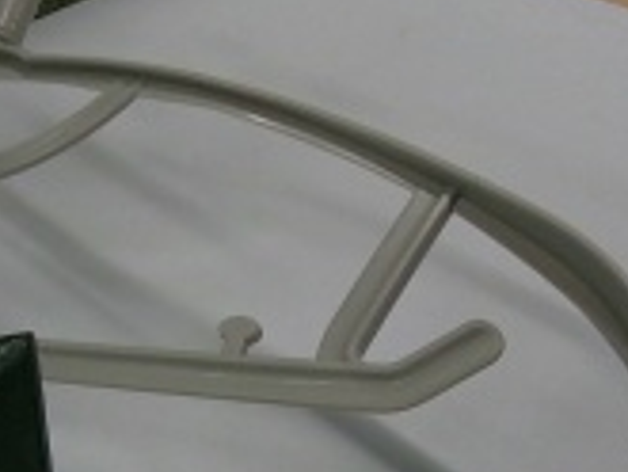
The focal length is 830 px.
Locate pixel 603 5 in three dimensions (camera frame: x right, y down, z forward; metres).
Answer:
(0.155, -0.123, 0.448)

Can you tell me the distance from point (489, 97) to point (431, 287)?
5.10 inches

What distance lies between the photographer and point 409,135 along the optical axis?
369mm

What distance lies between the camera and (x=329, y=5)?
46.9 centimetres

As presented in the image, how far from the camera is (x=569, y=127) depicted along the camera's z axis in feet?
1.197

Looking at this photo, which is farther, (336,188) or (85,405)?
(336,188)

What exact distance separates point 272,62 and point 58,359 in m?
0.207

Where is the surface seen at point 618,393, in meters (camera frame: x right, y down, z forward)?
(0.096, 0.050, 0.253)

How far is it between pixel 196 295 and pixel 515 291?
11.4cm

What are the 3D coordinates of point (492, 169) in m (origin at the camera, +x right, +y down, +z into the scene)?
(0.075, -0.027, 0.345)

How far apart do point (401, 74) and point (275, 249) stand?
136 millimetres

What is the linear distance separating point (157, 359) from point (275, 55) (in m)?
0.214

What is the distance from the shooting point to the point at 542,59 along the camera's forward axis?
1.349ft

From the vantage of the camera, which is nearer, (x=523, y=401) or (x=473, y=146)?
(x=523, y=401)

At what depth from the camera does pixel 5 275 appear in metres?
0.315

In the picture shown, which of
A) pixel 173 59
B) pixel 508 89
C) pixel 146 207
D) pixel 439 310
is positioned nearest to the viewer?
pixel 439 310

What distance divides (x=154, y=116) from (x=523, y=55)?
0.598 feet

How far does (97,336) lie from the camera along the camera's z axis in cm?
28.7

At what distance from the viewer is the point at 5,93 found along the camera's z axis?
420 millimetres

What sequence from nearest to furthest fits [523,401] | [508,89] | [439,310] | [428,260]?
1. [523,401]
2. [439,310]
3. [428,260]
4. [508,89]

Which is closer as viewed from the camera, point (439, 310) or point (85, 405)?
point (85, 405)

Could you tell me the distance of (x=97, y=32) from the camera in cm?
46.3

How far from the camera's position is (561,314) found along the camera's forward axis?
0.921 feet
